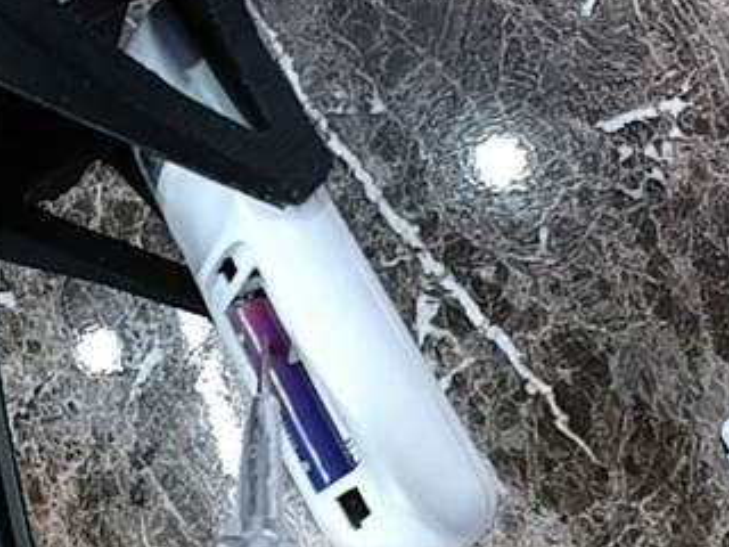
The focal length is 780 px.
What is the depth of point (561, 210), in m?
0.29
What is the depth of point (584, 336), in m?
0.27
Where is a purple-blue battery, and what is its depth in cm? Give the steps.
Pixel: (317, 443)
Edge pixels: (244, 296), (336, 479)
Size in the image = √((336 − 244)² + (479 − 296)²) = 205 px
True size ≈ 4.3 cm
Depth = focal length × true size ÷ size in the image = 780 × 4.3 ÷ 205 = 16.4 cm
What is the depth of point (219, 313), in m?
0.18
